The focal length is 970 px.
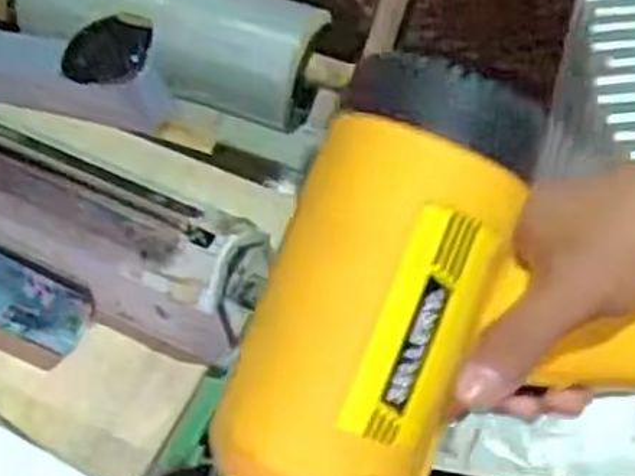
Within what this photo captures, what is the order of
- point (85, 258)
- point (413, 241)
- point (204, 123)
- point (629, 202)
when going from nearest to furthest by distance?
point (413, 241), point (629, 202), point (85, 258), point (204, 123)

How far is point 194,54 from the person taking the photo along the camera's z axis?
870mm

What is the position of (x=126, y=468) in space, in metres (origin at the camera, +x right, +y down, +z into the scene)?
(-0.116, 0.140, 0.579)

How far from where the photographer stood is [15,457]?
1.885ft

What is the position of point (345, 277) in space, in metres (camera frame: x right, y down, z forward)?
(0.009, 0.012, 0.299)

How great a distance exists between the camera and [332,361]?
298 millimetres

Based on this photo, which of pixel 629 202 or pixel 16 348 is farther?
pixel 16 348

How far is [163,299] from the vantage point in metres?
0.58

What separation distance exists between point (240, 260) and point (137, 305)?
7.9cm

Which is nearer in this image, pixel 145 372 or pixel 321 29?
pixel 145 372

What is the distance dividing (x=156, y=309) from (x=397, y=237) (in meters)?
0.33

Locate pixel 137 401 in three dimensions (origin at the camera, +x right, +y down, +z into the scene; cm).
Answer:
(-11.4, 10.4, 60.8)

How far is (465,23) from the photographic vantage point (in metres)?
0.95

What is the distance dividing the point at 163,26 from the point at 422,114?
0.875ft

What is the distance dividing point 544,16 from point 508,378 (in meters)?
0.65

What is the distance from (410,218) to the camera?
0.972 feet

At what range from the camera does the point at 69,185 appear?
59.1 centimetres

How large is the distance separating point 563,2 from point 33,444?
594mm

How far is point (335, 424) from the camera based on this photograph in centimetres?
29.6

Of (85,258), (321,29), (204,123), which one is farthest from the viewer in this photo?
(204,123)

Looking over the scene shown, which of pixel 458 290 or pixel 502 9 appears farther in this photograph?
pixel 502 9

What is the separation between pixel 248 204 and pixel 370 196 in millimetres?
385

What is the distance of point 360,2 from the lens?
3.398 feet
